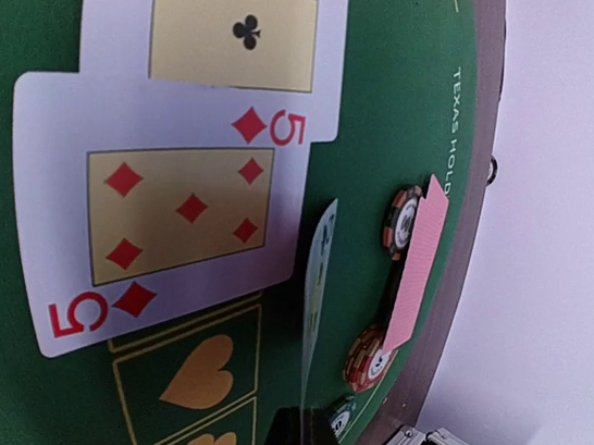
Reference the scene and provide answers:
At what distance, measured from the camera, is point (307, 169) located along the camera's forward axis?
12.3cm

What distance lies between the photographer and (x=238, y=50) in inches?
3.49

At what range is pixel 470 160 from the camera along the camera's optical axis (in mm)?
277

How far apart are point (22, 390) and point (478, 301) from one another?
45.4 cm

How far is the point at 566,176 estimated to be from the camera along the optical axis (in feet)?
1.030

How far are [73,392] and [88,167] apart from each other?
2.29 inches

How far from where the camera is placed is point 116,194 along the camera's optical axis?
0.076 m

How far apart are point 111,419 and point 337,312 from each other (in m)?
0.110

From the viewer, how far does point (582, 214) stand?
0.308 m

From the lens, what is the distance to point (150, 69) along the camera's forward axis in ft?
0.240

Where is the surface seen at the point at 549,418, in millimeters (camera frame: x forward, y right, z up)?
(354, 330, -252)

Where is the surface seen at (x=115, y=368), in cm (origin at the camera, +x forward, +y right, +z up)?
(8.6, -4.9, -3.9)

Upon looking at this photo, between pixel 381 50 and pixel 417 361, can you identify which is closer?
pixel 381 50

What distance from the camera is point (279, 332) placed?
138 millimetres

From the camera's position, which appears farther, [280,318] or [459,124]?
[459,124]

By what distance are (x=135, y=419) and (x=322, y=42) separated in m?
0.133
